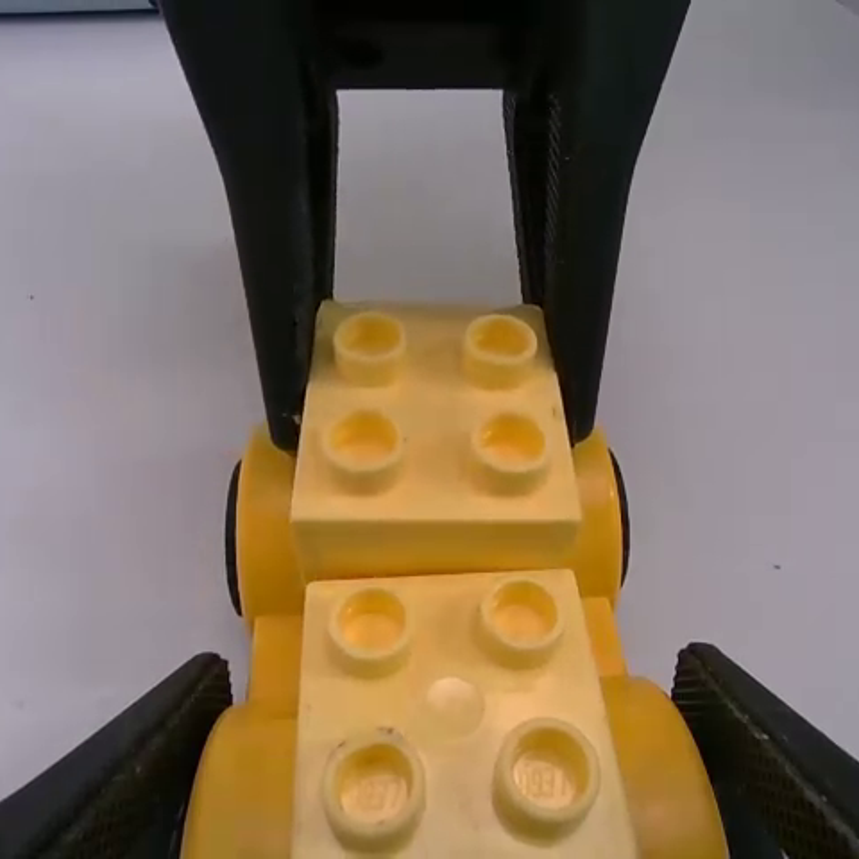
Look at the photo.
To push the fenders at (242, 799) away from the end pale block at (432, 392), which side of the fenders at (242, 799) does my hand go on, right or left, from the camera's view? right
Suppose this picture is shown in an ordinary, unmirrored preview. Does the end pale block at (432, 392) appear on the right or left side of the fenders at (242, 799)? right
